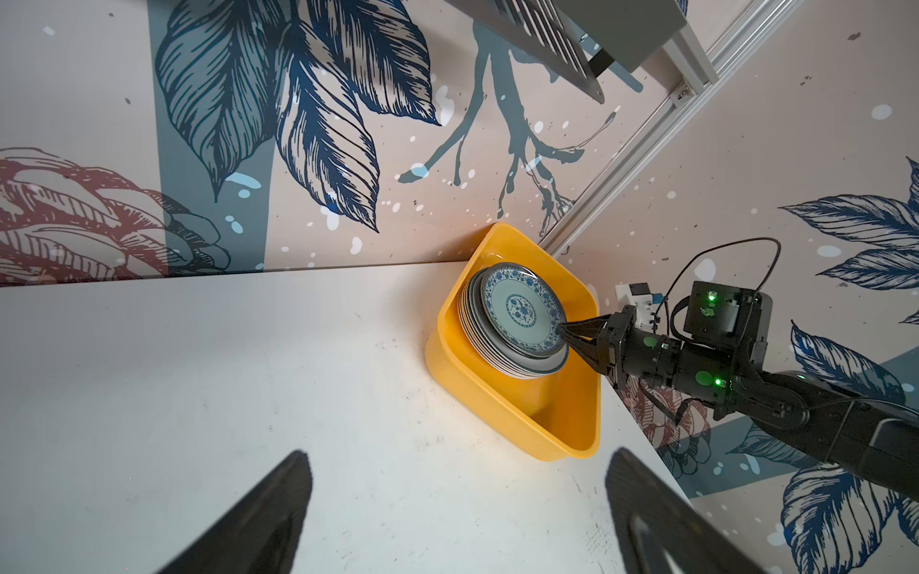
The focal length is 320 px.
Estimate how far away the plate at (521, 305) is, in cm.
46.4
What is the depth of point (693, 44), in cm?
39.9
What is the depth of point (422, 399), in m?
0.39
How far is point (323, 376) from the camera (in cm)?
34.3
